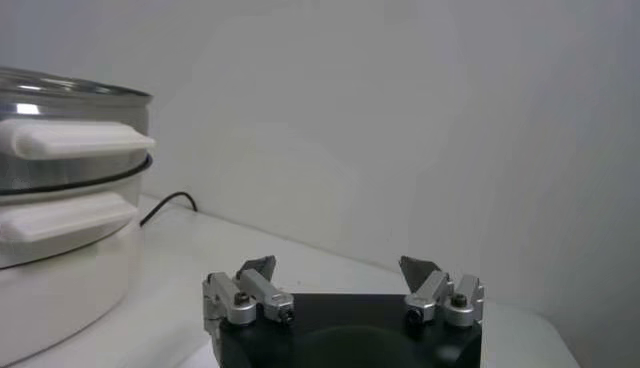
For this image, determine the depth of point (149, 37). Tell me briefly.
About 61.6 cm from the camera.
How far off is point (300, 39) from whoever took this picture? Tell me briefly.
I'd say 52.9 cm.
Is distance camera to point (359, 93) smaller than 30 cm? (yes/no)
no
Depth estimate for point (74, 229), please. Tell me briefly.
I'd say 22.9 cm.
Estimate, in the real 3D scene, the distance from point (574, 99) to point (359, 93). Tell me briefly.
I'd say 28.8 cm.
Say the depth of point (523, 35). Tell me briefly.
I'd say 43.0 cm.
